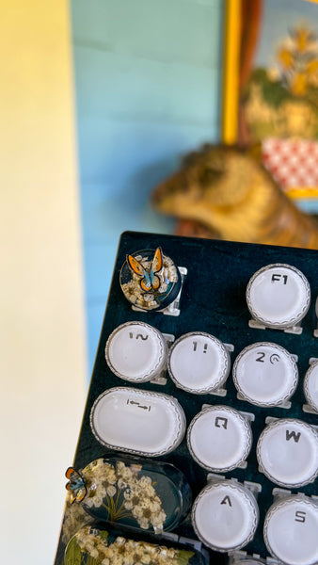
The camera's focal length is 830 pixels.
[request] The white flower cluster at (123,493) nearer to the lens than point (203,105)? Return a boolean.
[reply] true
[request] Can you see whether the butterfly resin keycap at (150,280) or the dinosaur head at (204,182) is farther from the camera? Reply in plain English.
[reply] Of the butterfly resin keycap at (150,280) and the dinosaur head at (204,182), the camera is farther from the dinosaur head.
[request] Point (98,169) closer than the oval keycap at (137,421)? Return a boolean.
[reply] false
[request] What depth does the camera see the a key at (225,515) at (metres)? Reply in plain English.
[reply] From where the picture was taken, the a key at (225,515) is about 0.213 m away.
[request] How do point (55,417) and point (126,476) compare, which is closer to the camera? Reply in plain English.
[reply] Of point (55,417) and point (126,476), the lower depth value goes to point (126,476).
